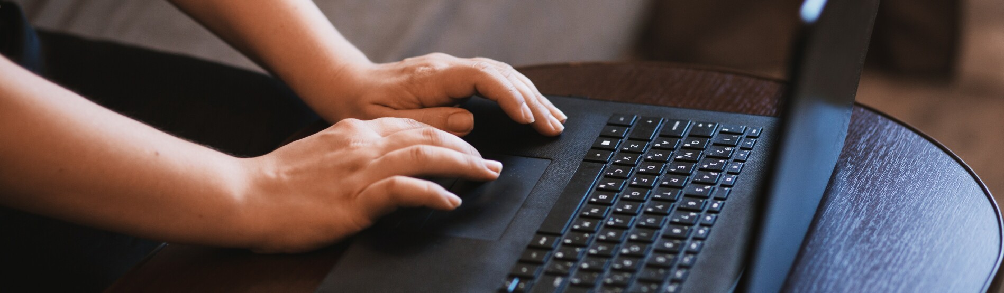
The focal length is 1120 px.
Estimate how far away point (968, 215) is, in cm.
72.5
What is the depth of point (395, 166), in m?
0.717
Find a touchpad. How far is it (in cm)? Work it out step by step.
Location: (479, 202)
Edges: (394, 229), (549, 162)
Apparent size = √((549 - 394)² + (229 - 162)²) = 169 px
Real size ≈ 10.9 cm
Distance = focal length × real size / apparent size = 1120 × 10.9 / 169 = 72.2 cm
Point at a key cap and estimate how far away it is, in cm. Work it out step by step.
Location: (571, 198)
Edges: (547, 232), (594, 162)
Apparent size = √((594 - 547)² + (232 - 162)²) = 84 px
Real size ≈ 5.4 cm
Distance = focal length × real size / apparent size = 1120 × 5.4 / 84 = 72.0 cm
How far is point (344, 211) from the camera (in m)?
0.703
